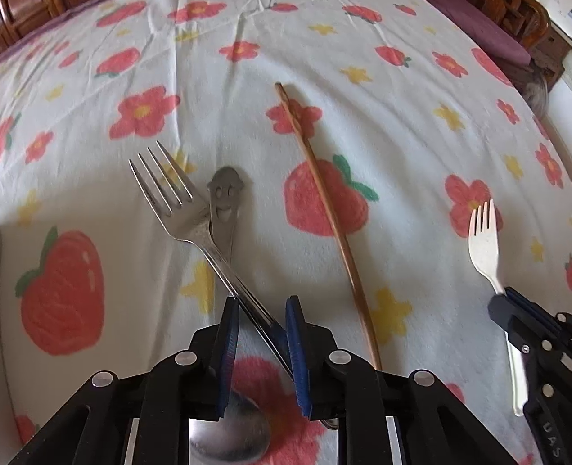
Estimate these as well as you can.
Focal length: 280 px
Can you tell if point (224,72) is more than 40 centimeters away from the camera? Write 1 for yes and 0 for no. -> 0
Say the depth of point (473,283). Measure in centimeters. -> roughly 13.6 centimeters
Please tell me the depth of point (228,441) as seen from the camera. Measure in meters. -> roughly 0.095 meters
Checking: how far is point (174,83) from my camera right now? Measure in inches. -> roughly 7.0 inches
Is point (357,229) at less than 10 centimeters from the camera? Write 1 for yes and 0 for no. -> 0
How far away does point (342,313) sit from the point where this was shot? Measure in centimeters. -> roughly 12.8 centimeters
